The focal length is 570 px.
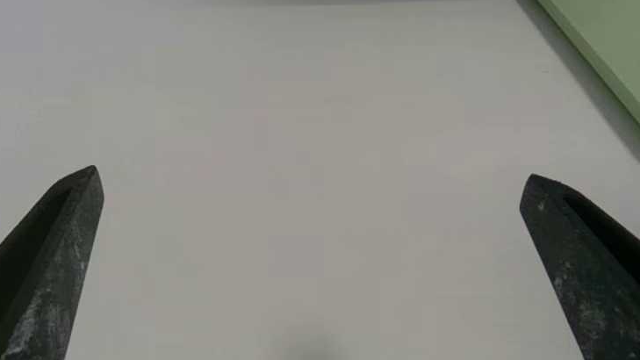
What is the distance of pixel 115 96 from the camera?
12.83 inches

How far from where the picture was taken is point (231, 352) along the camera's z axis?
198 mm

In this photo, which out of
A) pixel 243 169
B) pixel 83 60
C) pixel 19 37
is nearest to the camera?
pixel 243 169

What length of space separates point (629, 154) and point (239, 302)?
206 millimetres

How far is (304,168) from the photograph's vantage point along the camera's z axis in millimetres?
278

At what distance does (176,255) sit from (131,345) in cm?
4.5

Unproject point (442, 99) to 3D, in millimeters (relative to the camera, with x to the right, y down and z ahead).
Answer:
(67, -44, 326)

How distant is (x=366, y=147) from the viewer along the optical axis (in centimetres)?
29.2

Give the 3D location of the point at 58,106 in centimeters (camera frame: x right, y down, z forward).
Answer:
(-15.2, -4.3, 31.7)

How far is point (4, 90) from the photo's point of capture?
12.98 inches

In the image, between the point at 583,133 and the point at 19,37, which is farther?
the point at 19,37

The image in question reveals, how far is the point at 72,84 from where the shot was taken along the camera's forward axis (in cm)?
33.4

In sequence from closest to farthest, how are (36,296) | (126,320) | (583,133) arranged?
(36,296) < (126,320) < (583,133)

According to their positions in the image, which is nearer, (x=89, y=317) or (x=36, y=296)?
(x=36, y=296)

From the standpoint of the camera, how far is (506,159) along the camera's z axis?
287 mm

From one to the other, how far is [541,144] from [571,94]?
2.20 inches

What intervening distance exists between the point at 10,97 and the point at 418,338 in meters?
0.270

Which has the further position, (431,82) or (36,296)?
(431,82)

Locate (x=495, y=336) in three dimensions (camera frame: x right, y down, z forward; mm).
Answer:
(63, 57, 208)

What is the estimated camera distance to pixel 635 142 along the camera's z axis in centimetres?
29.9

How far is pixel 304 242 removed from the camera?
0.787ft

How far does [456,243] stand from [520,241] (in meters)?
0.027

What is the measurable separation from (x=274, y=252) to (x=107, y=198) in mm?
86
